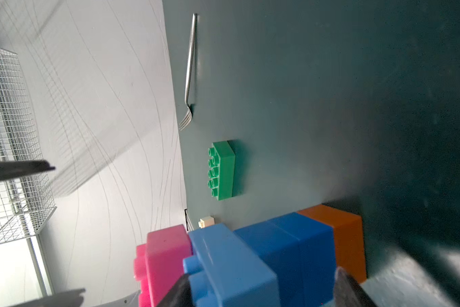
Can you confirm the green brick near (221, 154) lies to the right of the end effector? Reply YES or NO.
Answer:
NO
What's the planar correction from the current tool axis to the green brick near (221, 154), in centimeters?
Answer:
Move 4.4cm left and 2.6cm down.
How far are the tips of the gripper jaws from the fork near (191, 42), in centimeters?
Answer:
That's about 37.8cm.
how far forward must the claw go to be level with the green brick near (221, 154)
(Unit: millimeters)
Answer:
About 173mm.
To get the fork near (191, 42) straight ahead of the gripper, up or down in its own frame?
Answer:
Shift up.
